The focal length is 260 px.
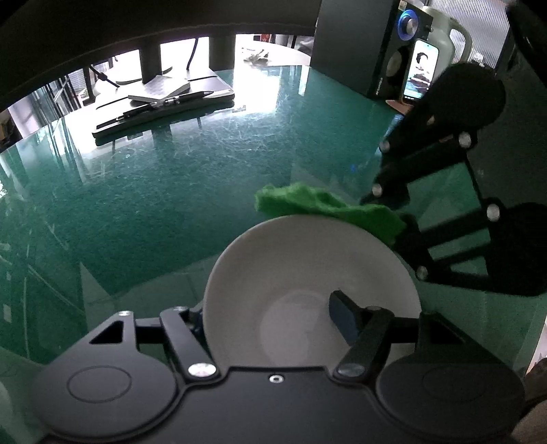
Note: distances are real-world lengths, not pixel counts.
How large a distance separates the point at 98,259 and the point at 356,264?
196 mm

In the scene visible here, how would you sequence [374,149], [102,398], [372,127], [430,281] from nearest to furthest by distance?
1. [102,398]
2. [430,281]
3. [374,149]
4. [372,127]

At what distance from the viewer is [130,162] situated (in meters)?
0.244

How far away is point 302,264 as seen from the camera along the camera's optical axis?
0.141 metres

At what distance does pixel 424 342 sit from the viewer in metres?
0.067

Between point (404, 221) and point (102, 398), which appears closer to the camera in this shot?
point (102, 398)

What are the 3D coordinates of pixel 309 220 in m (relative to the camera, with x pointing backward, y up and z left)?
(-0.139, 0.008, -0.017)

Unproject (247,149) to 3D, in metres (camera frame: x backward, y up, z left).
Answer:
(-0.272, 0.097, 0.035)

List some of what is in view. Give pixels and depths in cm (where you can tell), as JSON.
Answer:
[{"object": "phone", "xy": [419, 73], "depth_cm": 39.9}, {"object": "speaker", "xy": [376, 51], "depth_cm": 36.0}, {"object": "white bowl", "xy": [301, 273], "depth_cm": 14.1}, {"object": "pen", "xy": [171, 101], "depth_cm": 30.3}, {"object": "green glass table", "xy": [171, 191]}]

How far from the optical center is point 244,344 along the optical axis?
0.373ft

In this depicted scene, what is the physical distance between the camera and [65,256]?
168mm

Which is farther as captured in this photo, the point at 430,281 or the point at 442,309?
the point at 442,309

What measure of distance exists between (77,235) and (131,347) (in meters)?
0.186

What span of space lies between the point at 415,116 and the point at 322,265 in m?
0.103

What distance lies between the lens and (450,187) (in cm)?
29.3

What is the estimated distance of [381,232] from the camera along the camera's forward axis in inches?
5.42

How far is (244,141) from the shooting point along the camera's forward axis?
11.05 inches

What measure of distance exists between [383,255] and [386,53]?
442mm
